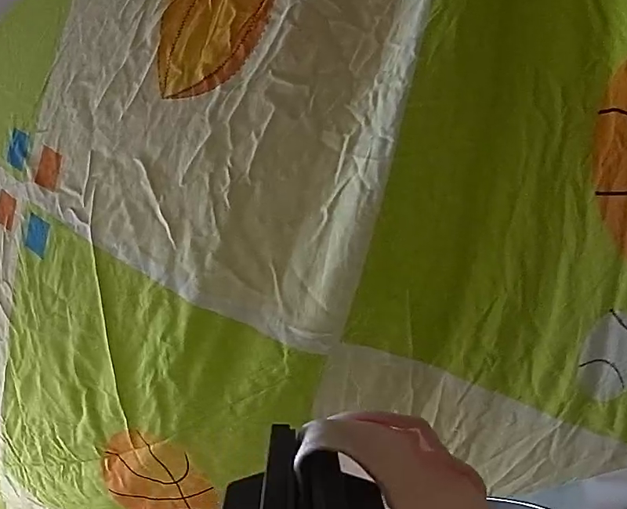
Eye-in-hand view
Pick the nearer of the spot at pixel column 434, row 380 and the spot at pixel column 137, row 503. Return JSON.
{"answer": "spot at pixel column 434, row 380"}
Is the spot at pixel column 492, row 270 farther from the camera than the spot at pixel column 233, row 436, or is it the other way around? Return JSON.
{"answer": "spot at pixel column 233, row 436"}
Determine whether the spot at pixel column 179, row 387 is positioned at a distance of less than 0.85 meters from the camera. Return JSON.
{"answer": true}
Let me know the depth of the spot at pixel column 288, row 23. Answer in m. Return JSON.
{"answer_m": 0.344}
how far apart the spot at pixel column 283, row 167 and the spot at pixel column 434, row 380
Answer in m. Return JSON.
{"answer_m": 0.208}
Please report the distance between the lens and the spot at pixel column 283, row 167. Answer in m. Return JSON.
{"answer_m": 0.363}
